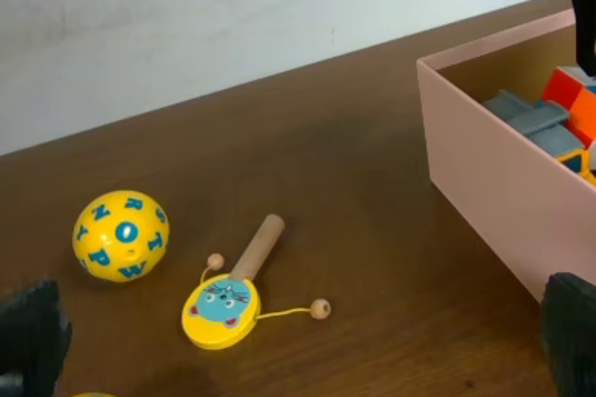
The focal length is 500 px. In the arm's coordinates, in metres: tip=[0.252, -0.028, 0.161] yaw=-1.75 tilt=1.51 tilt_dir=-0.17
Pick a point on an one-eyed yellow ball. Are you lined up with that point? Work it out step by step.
One-eyed yellow ball: pixel (123, 223)
Going straight down, the gripper lands: below the image
Gap right in the image ≈ -0.149 m
Gap up in the image ≈ 0.190 m
Image right, in the arm's axes = (cos(yaw), sin(yaw)) = (cos(-1.75), sin(-1.75)) = (-0.178, -0.984)
Image up, in the arm's axes = (-sin(yaw), cos(yaw)) = (0.984, -0.178)
Move = gap right · image right + gap up · image up = -0.149 · (-0.178, -0.984) + 0.190 · (0.984, -0.178) = (0.213, 0.113) m
New position = tip + move = (0.252, -0.028) + (0.213, 0.113) = (0.465, 0.085) m
Distance to move = √(0.213² + 0.113²) = 0.241 m
Lined up (within 0.02 m)? 0.241 ≥ 0.02, so no
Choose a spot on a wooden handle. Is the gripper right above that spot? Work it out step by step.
Wooden handle: pixel (261, 246)
Going straight down, the gripper lands: below the image
Gap right in the image ≈ -0.067 m
Gap up in the image ≈ 0.194 m
Image right, in the arm's axes = (cos(yaw), sin(yaw)) = (cos(-1.75), sin(-1.75)) = (-0.178, -0.984)
Image up, in the arm's axes = (-sin(yaw), cos(yaw)) = (0.984, -0.178)
Move = gap right · image right + gap up · image up = -0.067 · (-0.178, -0.984) + 0.194 · (0.984, -0.178) = (0.203, 0.031) m
New position = tip + move = (0.252, -0.028) + (0.203, 0.031) = (0.455, 0.003) m
Distance to move = √(0.203² + 0.031²) = 0.205 m
Lined up (within 0.02 m)? 0.205 ≥ 0.02, so no
